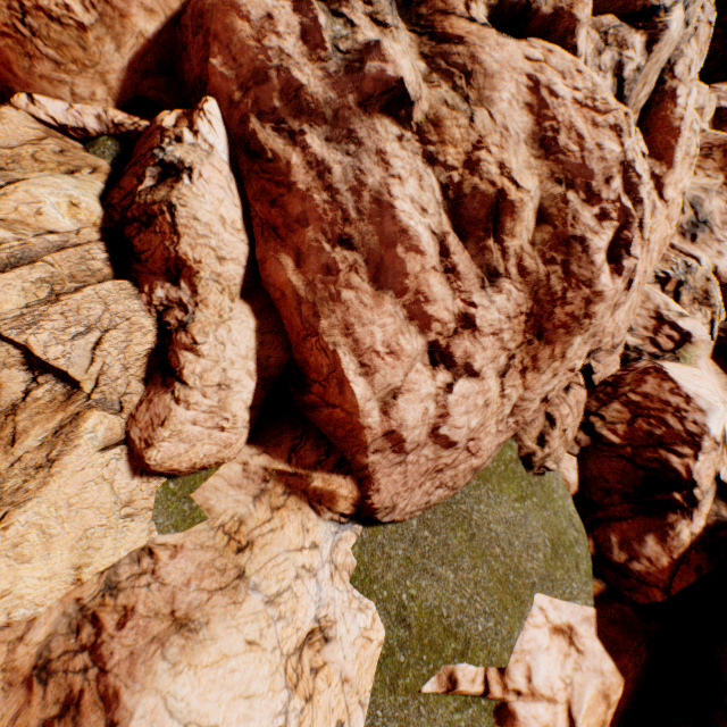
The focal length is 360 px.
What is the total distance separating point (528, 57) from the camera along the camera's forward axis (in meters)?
5.55

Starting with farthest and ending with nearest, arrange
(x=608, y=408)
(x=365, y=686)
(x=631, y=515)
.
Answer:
(x=608, y=408) → (x=631, y=515) → (x=365, y=686)

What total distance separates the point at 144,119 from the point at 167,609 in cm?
717

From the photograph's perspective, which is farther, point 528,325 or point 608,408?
point 608,408

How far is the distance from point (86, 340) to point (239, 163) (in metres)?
3.43

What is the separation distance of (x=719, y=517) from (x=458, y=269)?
7.98 m

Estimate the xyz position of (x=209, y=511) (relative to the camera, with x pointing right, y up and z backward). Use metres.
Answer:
(-2.39, -2.30, -5.63)

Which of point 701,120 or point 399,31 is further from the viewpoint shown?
point 701,120

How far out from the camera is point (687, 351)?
10.5m

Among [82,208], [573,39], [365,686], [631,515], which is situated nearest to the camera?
[82,208]

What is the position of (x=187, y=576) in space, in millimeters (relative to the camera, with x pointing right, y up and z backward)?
(-2384, -2893, -4938)

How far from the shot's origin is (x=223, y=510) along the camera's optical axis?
18.6 ft

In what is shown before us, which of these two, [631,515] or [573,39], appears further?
[631,515]

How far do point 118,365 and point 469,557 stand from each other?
6590 millimetres

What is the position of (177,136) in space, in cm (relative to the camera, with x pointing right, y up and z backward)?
(-265, 323, -518)

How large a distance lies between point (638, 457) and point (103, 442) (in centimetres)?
1017

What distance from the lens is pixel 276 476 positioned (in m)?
5.78

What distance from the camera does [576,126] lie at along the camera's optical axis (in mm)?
5449

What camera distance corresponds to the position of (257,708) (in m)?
3.99

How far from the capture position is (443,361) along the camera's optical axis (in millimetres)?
5609

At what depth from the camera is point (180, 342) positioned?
17.1 ft

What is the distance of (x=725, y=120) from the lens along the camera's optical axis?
17953 mm

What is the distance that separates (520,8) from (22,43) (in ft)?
24.9
